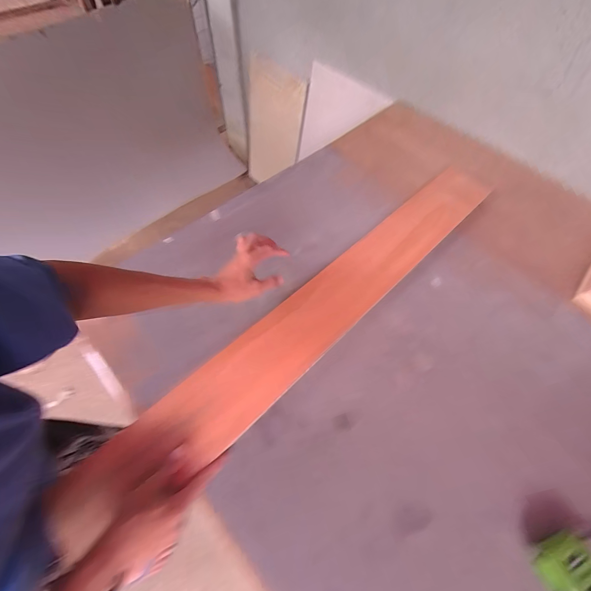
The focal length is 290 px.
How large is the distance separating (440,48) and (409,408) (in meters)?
1.174

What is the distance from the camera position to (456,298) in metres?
0.659

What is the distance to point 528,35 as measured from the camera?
0.705 m

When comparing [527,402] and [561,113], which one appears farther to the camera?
[561,113]

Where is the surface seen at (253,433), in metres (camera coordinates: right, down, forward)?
(-0.073, 0.235, 0.496)

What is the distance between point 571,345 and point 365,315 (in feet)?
1.430

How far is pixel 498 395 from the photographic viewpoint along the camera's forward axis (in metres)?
0.564

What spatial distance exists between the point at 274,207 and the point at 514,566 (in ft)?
2.571

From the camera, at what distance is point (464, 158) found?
86.0 cm

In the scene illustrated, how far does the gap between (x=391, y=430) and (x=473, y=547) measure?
0.597 ft

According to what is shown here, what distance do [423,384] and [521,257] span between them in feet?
1.492

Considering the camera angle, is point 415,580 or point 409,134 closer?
point 415,580

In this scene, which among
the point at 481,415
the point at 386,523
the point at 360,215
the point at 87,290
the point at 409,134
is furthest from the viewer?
the point at 409,134

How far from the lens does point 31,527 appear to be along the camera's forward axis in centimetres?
37.9

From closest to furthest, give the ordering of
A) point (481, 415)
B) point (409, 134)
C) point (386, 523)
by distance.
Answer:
point (386, 523), point (481, 415), point (409, 134)

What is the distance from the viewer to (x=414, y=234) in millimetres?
726

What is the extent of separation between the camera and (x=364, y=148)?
0.947m

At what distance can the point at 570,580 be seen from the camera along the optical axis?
399 mm

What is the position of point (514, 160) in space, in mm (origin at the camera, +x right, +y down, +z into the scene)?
(653, -405, 864)

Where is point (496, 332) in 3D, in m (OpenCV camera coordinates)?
(0.433, 0.078, 0.628)

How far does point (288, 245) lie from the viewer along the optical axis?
68.5 cm

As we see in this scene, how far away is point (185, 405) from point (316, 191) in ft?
2.001
